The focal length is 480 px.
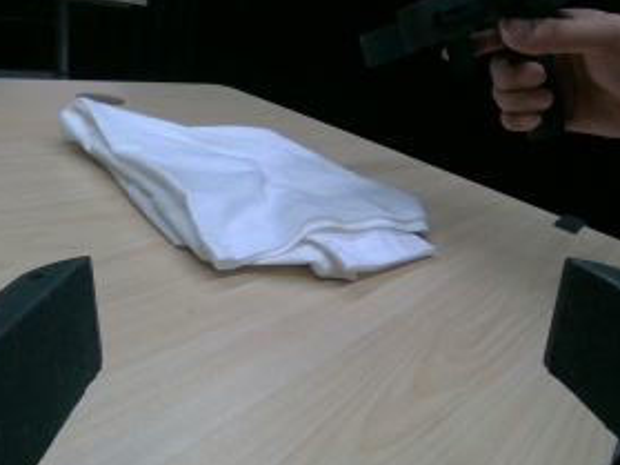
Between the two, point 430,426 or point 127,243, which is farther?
point 127,243

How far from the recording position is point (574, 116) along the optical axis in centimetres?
33.8

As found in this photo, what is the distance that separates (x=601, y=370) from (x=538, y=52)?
0.25 metres

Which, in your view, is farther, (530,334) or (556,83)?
(556,83)

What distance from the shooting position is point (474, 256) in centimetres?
34.7

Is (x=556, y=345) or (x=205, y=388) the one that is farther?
(x=205, y=388)

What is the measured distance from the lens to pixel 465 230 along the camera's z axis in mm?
391

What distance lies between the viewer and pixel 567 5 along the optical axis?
1.017 feet

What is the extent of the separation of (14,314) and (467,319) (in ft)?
0.80

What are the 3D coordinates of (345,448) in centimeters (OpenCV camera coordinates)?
(1.2, 7.6, 16.8)

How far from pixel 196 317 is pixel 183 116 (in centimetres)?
35.6

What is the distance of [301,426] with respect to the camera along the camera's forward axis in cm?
17.2

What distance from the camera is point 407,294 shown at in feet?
0.91

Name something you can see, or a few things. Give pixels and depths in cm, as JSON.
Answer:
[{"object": "cloth", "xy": [254, 194], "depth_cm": 31.9}]

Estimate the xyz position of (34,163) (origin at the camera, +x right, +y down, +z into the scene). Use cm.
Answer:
(-19.3, -4.8, 32.6)

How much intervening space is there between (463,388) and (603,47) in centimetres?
21.1

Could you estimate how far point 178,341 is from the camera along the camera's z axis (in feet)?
0.65

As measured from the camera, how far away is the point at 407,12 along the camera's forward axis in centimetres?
27.4
